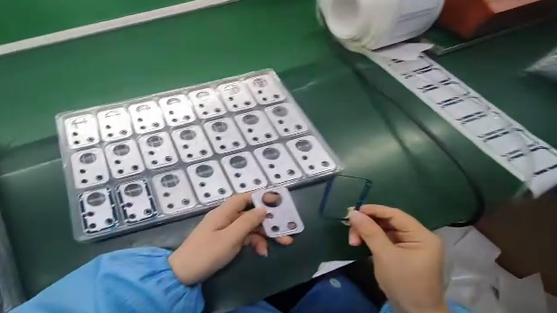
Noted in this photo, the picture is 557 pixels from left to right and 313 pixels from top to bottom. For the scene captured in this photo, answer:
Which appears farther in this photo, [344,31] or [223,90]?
[344,31]

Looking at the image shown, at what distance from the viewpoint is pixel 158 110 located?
0.38 m

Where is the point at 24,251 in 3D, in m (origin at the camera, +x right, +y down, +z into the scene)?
(-0.296, 0.147, 0.290)

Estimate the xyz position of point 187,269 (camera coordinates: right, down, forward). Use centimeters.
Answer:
(-8.1, 13.3, 24.5)

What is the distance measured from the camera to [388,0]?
1.318 feet

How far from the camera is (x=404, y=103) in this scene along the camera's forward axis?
45.8cm

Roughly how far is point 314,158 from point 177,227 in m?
0.20

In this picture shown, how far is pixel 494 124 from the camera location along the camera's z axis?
45.7 centimetres

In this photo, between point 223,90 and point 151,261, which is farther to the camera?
point 223,90

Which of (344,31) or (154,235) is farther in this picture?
(344,31)

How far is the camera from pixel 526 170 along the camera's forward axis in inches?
16.55

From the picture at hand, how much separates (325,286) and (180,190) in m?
0.29

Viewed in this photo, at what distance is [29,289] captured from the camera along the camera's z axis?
272 mm

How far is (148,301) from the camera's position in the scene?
221mm

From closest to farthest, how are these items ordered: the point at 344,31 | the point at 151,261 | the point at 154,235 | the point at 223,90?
1. the point at 151,261
2. the point at 154,235
3. the point at 223,90
4. the point at 344,31

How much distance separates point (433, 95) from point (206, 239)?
0.43m

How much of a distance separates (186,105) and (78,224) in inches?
9.33

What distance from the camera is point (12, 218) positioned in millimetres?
300

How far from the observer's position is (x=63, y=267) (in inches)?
11.62

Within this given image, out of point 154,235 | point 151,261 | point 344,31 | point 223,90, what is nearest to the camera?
point 151,261

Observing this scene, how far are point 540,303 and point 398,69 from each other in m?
0.79

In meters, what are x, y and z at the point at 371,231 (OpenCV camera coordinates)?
(0.082, 0.091, 0.283)

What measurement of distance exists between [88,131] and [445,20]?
581 mm
